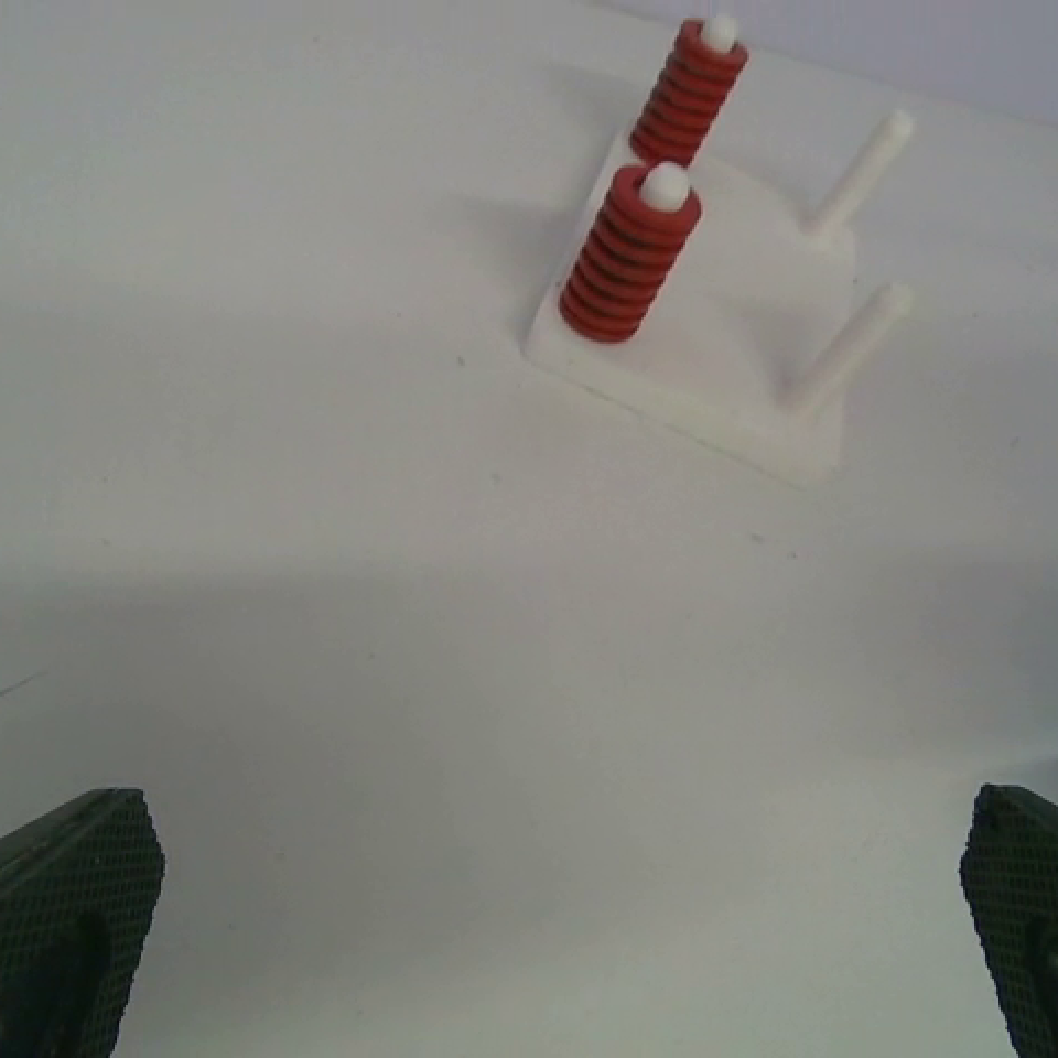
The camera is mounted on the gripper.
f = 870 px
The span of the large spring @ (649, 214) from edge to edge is one inch.
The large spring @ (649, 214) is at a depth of ten inches.
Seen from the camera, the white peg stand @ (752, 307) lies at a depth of thirteen inches.
